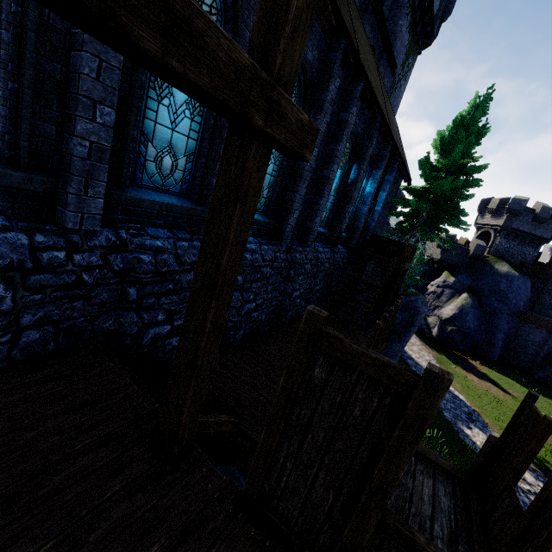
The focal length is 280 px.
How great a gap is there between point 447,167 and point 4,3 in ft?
72.0

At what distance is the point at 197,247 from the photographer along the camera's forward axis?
19.3 ft

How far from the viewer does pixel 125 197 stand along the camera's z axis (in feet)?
15.0

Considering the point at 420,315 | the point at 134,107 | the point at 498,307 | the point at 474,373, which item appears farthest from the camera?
the point at 498,307

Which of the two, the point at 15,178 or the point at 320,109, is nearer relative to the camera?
the point at 15,178

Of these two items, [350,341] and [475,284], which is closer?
[350,341]

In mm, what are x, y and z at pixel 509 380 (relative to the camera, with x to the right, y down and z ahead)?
(21397, 9611, 25312)

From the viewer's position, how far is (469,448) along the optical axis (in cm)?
1478

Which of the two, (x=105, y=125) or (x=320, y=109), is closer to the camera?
(x=105, y=125)

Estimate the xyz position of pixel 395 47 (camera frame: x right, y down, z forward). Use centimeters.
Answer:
(804, -1536, 1858)

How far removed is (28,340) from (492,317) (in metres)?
37.8

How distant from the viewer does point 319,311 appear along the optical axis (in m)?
2.27

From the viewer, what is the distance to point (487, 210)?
114ft

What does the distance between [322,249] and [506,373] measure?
27357mm

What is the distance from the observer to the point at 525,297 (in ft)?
99.2

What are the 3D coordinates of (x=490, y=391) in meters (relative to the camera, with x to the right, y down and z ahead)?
(17.44, 9.37, 22.45)

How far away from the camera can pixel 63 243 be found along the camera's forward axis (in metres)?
3.92

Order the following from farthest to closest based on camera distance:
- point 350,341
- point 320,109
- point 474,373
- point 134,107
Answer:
point 474,373, point 320,109, point 134,107, point 350,341

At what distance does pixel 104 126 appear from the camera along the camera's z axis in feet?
12.2

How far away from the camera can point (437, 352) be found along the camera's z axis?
26.6 m

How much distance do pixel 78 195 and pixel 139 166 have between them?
1336 mm

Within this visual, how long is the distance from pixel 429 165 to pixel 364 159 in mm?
8572

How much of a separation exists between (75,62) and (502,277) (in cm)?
3910
